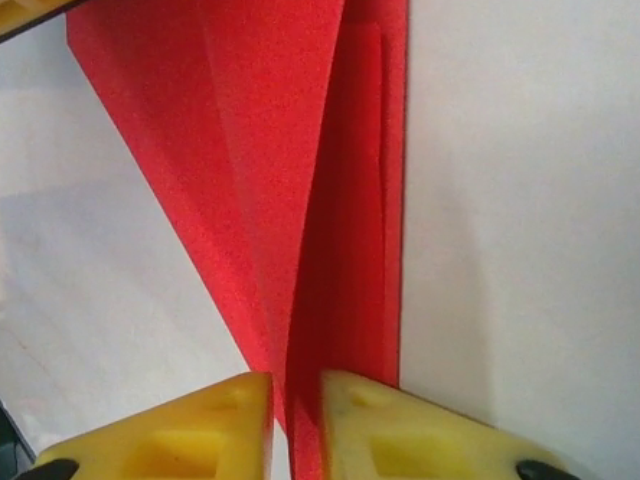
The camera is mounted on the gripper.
In image space from the wrist cam, does the gripper go up or down toward the red sheet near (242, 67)?
Options: down | up
=> up
find the forward offset of the red sheet from the fingertips along the approach axis
Options: 1.7 inches | 0.9 inches
=> 0.9 inches
